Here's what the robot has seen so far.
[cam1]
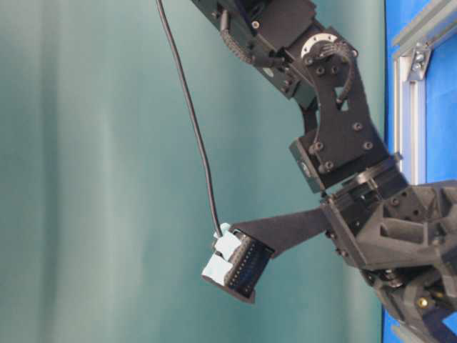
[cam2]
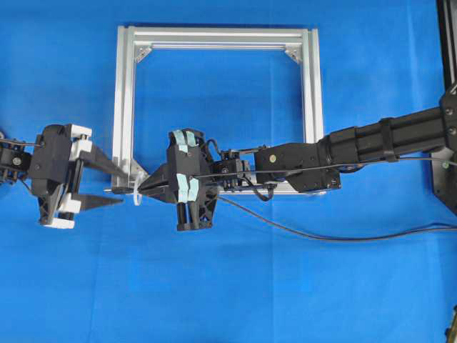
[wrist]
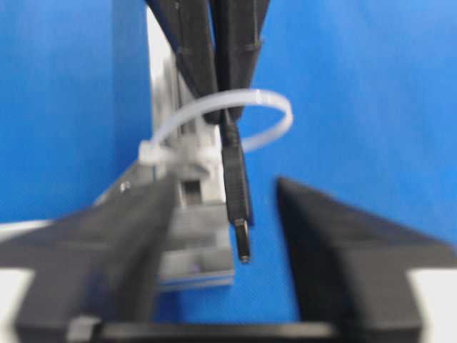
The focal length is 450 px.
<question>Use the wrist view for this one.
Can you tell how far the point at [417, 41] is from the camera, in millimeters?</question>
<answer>256 millimeters.</answer>
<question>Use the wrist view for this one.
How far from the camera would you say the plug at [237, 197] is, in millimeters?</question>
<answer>145 millimeters.</answer>
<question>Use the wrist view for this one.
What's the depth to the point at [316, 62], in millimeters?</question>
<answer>248 millimeters.</answer>
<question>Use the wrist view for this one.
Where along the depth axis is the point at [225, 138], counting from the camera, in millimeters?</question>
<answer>158 millimeters.</answer>
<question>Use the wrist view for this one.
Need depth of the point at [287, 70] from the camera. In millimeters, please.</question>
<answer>245 millimeters.</answer>
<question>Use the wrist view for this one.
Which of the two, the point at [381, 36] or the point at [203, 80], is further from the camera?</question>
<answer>The point at [381, 36].</answer>
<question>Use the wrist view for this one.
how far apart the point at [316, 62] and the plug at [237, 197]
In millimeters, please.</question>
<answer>131 millimeters.</answer>
